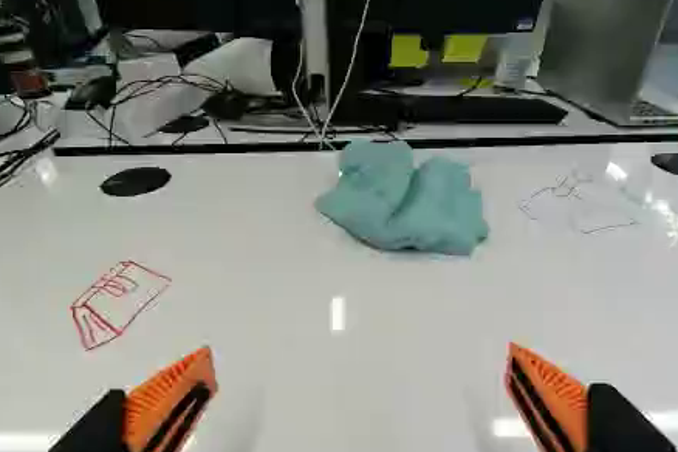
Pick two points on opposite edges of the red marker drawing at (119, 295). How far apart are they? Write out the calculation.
True size ≈ 8.2 cm
Edges: (79, 336), (147, 268)
Apparent size = sqrt((147 - 79)^2 + (336 - 268)^2) = 96 px
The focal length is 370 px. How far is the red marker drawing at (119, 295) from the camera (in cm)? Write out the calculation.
Depth = focal length * true size / apparent size = 370 * 8.2 / 96 = 31.6 cm
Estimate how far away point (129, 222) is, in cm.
41.6
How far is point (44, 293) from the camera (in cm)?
31.8
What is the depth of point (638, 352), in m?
0.292
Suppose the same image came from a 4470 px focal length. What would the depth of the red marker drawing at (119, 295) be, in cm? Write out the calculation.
Depth = focal length * true size / apparent size = 4470 * 8.2 / 96 = 381.8 cm
